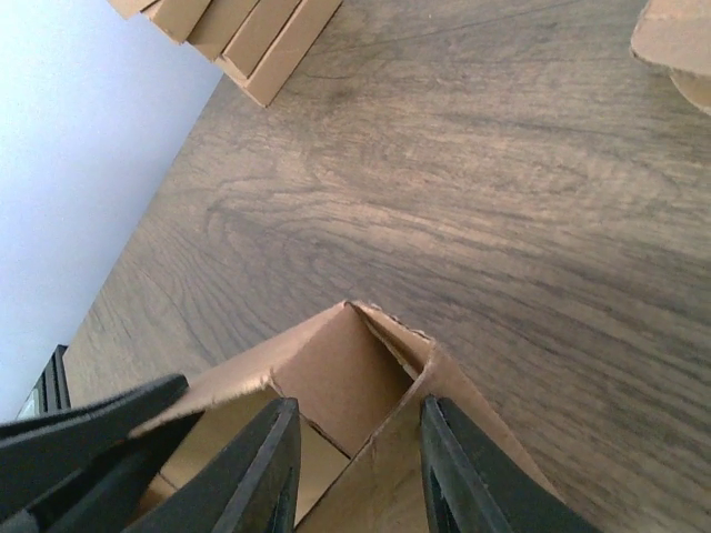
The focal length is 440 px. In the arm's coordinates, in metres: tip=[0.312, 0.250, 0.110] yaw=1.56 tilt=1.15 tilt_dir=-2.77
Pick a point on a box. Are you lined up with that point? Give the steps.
Box: pixel (359, 371)
Where the gripper would land if lowered vertically: (407, 436)
Gap right in the image ≈ -0.024 m
Gap up in the image ≈ 0.026 m
Image right, in the arm's axes = (cos(yaw), sin(yaw)) = (cos(1.56), sin(1.56)) = (0.011, 1.000)
Image up, in the arm's axes = (-sin(yaw), cos(yaw)) = (-1.000, 0.011)
Move = gap right * image right + gap up * image up = -0.024 * (0.011, 1.000) + 0.026 * (-1.000, 0.011) = (-0.026, -0.024) m
New position = tip + move = (0.312, 0.250) + (-0.026, -0.024) = (0.286, 0.226) m
Length of the move = sqrt((-0.026)^2 + (-0.024)^2) = 0.035 m
Lined up (within 0.02 m)? 0.035 >= 0.02, so no
